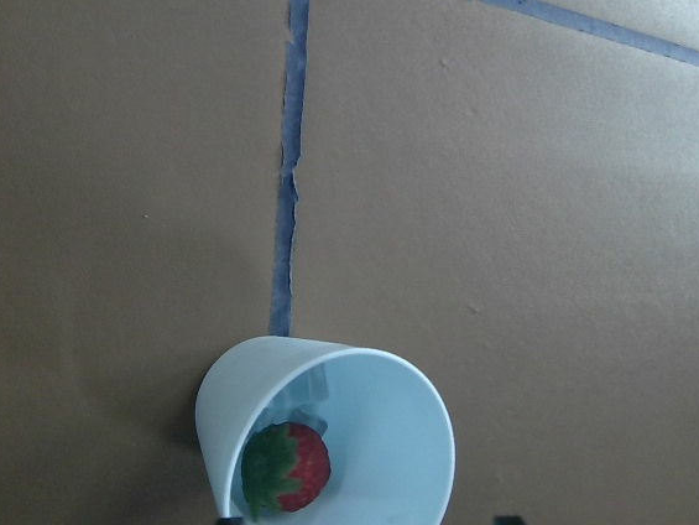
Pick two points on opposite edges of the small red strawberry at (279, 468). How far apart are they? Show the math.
Physical size ≈ 3.4 cm
Endpoints: (242, 477), (328, 457)
Size in the image = √((328 - 242)² + (477 - 457)²) = 88 px
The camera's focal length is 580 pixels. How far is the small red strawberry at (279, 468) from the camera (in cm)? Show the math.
Depth = focal length · physical size / size in the image = 580 · 3.4 / 88 = 22.4 cm
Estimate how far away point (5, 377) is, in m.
0.204
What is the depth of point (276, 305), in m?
0.248
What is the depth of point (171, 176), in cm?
22.9
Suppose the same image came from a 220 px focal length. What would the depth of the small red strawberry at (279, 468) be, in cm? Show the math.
Depth = focal length · physical size / size in the image = 220 · 3.4 / 88 = 8.5 cm
